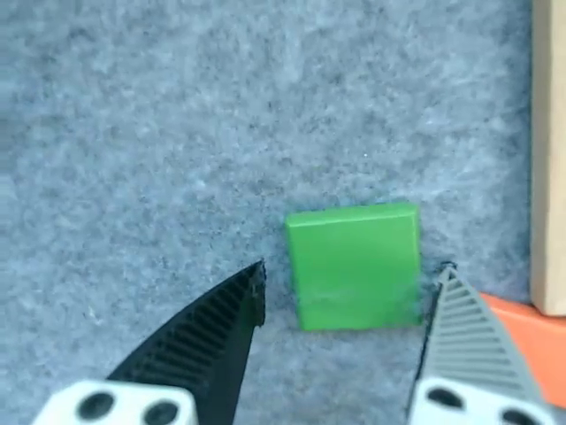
Query: Is the gap between the camera and the grey tabletop located at (178,133) smaller than 7 centimeters?
Result: No
Query: How far off is the grey tabletop located at (178,133) from point (162,337) (cm)? Number only.
Result: 5.5
Query: Could you check if the green square located at (354,266) is closer to the camera than 17 centimeters?
Result: Yes
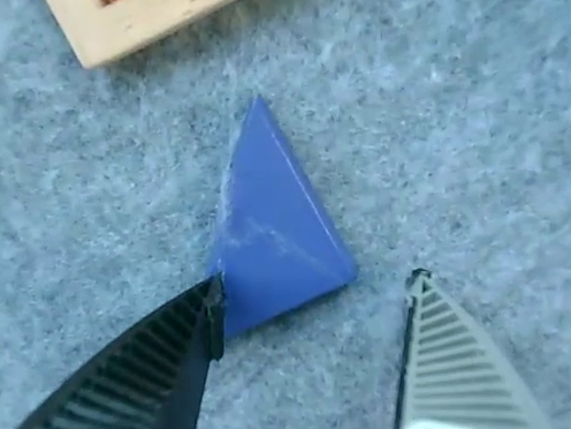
Query: Is the gap between the camera and point (400,239) smaller than 5.1 centimeters?
Result: No
Query: How far off is the blue triangle located at (271,232) from point (400,239) (cm)? Number only.
Result: 3.1
Query: Could you check if the blue triangle located at (271,232) is closer to the camera than 9.1 centimeters?
Result: No
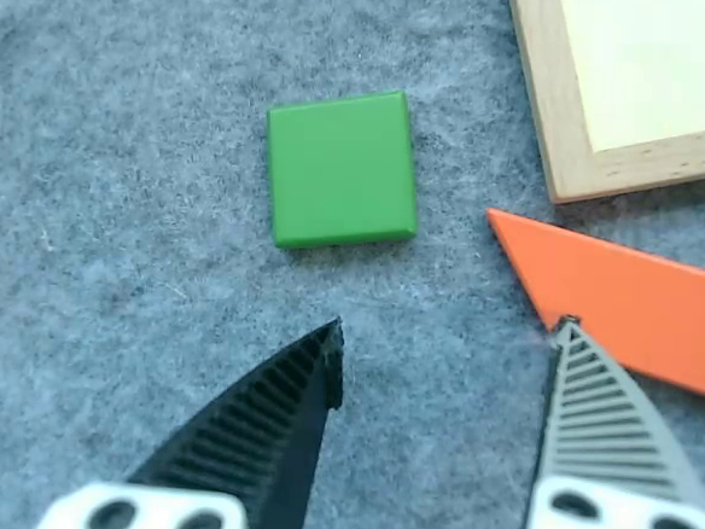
Query: Is the gap between the camera and the table located at (122,111) smaller than 20 centimeters?
Result: Yes
Query: How far off is the wooden tray located at (542,98) from the orange parallelogram located at (622,304) (cm)? Number only.
Result: 4.9
Query: Could you check if the green square located at (341,168) is closer to the camera than 5.6 centimeters?
Result: No
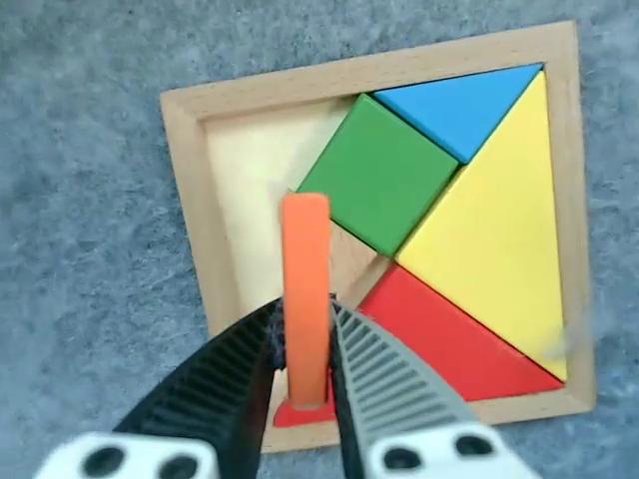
Query: Is the gap between the camera and point (624,83) smaller than 18 centimeters?
Result: Yes
Query: How far off is point (93,391) from the wooden tray located at (185,200) (cm)? Number only.
Result: 7.9
Query: Could you check if the wooden tray located at (185,200) is closer to the camera than 30 centimeters?
Result: Yes
